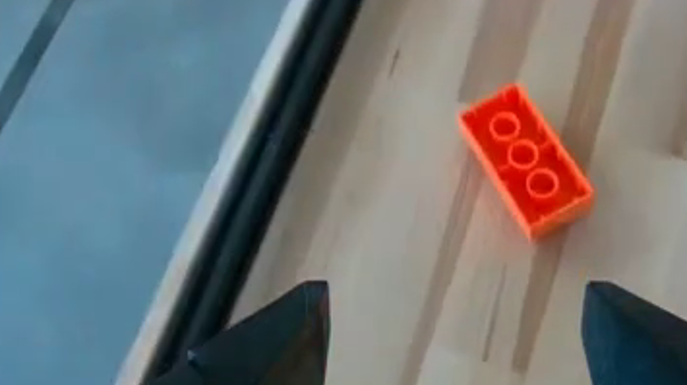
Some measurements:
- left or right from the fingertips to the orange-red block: Right
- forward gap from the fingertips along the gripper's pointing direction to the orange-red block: 0.176 meters
